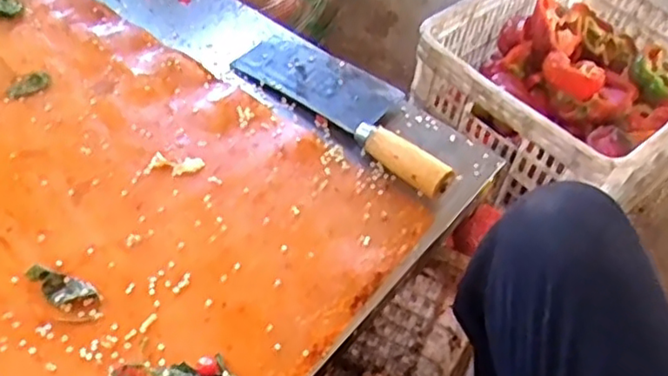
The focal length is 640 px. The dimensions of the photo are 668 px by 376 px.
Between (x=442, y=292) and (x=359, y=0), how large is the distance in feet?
2.971

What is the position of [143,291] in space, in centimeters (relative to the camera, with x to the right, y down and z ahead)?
(-14.9, 8.1, 50.1)

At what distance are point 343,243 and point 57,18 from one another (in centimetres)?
42.9

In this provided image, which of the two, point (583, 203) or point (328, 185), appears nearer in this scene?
point (583, 203)

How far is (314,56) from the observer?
70.1cm

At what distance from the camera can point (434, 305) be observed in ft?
2.356

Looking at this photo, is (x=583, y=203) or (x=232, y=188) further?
(x=232, y=188)

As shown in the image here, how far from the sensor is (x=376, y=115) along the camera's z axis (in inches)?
25.20

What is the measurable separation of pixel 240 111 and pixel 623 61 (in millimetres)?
786

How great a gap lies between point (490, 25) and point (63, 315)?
2.787 feet

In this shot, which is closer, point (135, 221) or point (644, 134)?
point (135, 221)

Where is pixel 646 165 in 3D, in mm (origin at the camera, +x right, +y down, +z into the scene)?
(440, -31, 902)

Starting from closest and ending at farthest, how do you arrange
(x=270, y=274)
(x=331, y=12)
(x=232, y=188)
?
1. (x=270, y=274)
2. (x=232, y=188)
3. (x=331, y=12)

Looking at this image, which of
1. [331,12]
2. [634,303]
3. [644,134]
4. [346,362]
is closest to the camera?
[634,303]

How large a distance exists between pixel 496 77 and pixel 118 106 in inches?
24.45

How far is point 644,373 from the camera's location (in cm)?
43.0

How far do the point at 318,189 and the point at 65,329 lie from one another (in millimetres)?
239

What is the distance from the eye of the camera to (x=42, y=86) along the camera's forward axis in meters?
0.644

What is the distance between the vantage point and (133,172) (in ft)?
1.902

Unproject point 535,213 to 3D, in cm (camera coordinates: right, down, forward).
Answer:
(14.8, 1.9, 47.0)

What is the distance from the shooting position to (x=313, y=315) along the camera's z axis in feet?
1.642

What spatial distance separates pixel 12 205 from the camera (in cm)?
55.2

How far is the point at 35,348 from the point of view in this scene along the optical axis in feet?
1.522
